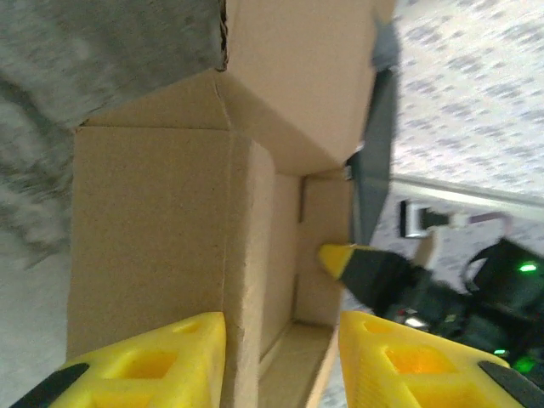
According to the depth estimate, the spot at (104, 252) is 10 centimetres from the camera.
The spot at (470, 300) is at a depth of 33 centimetres.
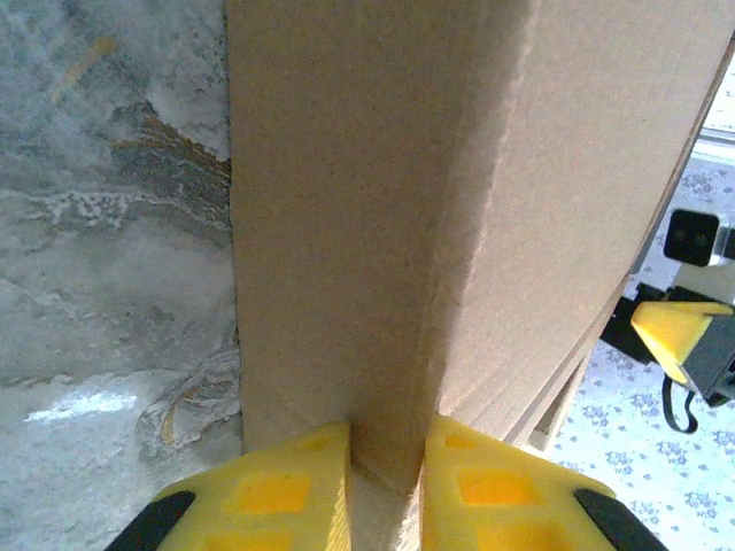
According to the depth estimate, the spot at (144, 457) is 10 centimetres from the camera.
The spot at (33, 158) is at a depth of 6 centimetres.
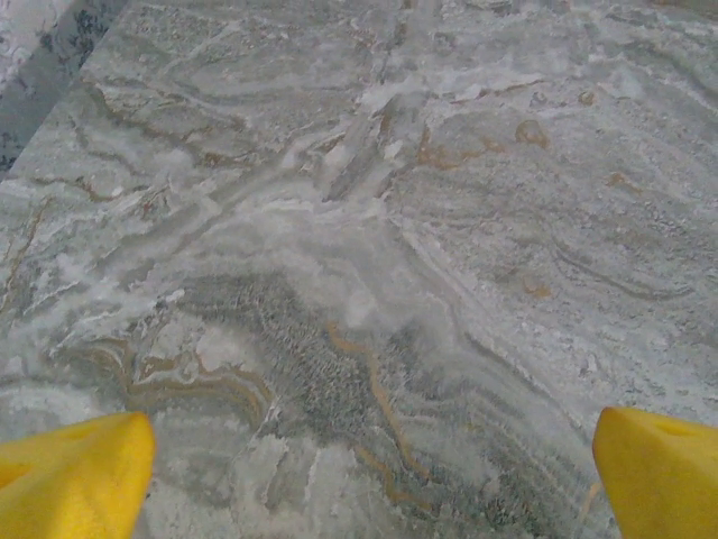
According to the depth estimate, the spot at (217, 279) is 18 centimetres from the camera.
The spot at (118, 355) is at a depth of 16 centimetres.
